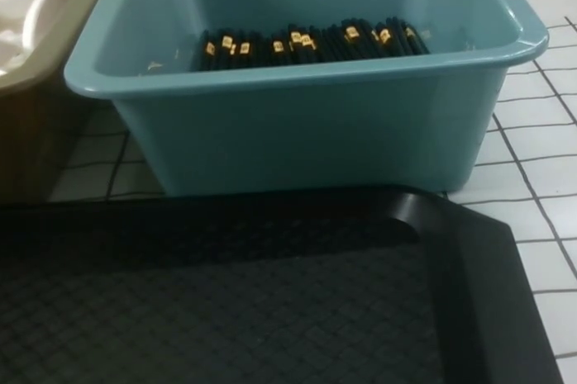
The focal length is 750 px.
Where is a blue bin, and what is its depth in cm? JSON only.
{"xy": [324, 127], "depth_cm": 37.1}
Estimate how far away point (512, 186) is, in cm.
44.3
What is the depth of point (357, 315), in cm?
35.3
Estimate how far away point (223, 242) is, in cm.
39.5
